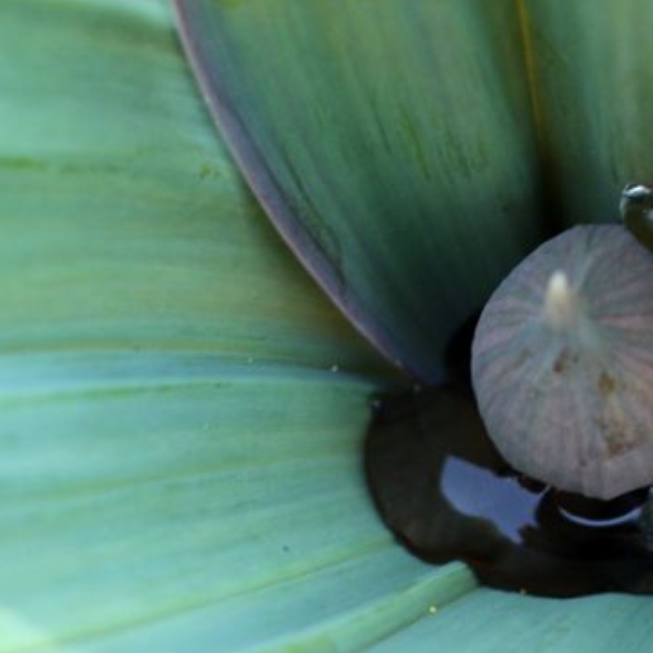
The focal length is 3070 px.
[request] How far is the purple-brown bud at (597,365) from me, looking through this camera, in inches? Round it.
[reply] The camera sees the purple-brown bud at (597,365) at a depth of 9 in.
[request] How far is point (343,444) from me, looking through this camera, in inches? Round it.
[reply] The camera sees point (343,444) at a depth of 10 in.
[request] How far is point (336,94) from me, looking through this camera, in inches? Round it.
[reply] The camera sees point (336,94) at a depth of 10 in.
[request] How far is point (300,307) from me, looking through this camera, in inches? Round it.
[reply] The camera sees point (300,307) at a depth of 10 in.
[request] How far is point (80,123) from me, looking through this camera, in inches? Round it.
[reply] The camera sees point (80,123) at a depth of 10 in.
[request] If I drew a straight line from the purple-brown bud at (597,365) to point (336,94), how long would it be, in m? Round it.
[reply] The straight-line distance between the purple-brown bud at (597,365) and point (336,94) is 0.03 m.
